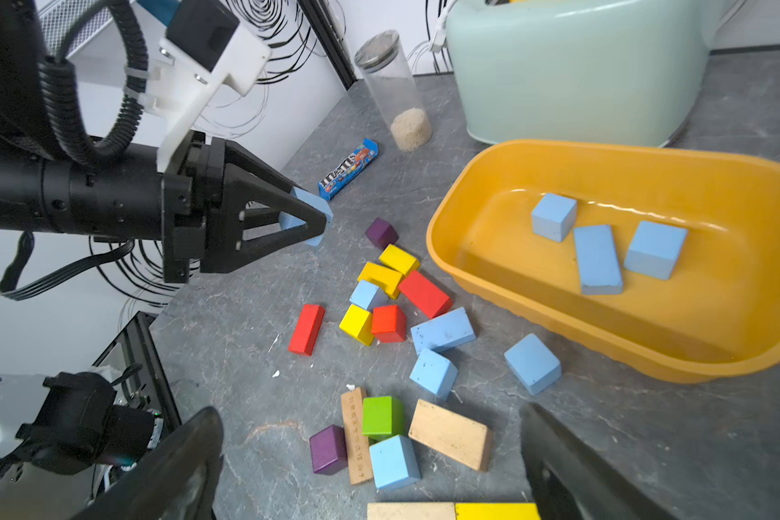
[request] If a robot misplaced the blue cube at (658, 241) onto the green block at (384, 408)'s location, which direction in the image fixes it, left or right?
[reply] Right
[request] Suppose the blue cube at (658, 241) was the goal and the gripper had been traveling to the right as the camera sees it. Has it overshot or stopped short?
[reply] Stopped short
